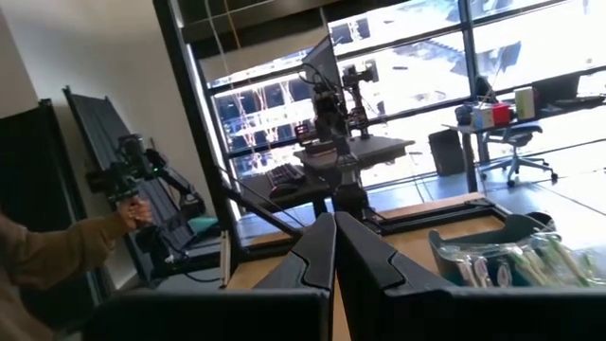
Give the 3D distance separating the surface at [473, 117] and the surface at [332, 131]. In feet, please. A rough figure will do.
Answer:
7
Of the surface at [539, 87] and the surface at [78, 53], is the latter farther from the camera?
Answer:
Yes.
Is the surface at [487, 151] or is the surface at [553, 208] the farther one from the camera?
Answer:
surface at [487, 151]
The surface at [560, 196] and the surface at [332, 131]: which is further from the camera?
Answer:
surface at [560, 196]
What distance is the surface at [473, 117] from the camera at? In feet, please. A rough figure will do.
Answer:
8
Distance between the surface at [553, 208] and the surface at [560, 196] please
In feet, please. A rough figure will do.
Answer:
1
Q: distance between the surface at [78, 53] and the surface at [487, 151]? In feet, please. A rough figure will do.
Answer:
14
